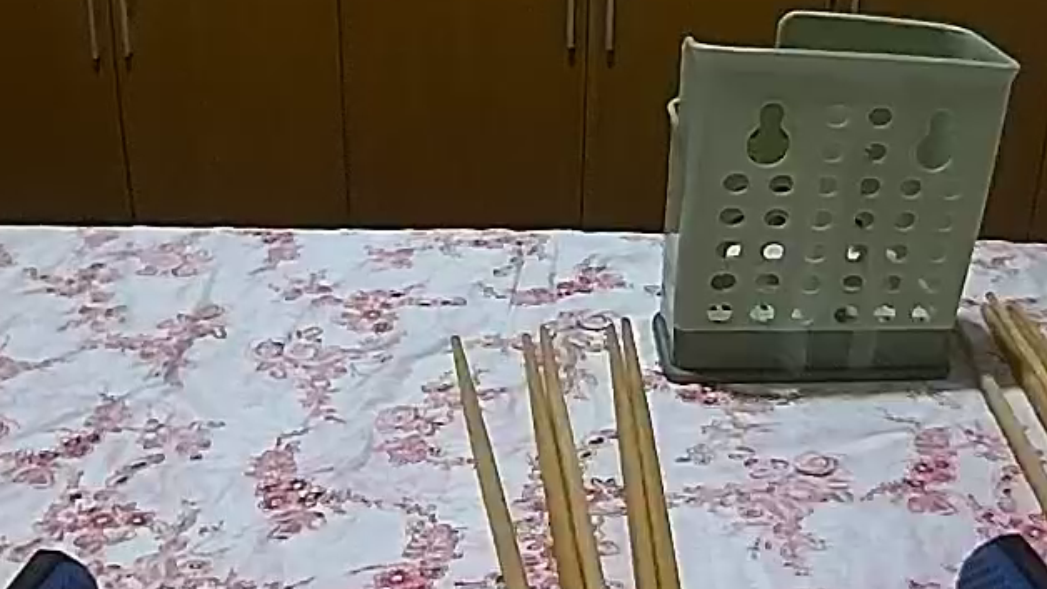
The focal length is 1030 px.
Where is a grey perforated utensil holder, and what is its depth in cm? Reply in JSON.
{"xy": [834, 157], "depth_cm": 38.4}
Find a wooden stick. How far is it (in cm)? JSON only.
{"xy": [492, 488], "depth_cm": 35.8}
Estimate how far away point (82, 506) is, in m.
0.335
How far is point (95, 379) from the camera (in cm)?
41.4
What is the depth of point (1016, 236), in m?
1.678
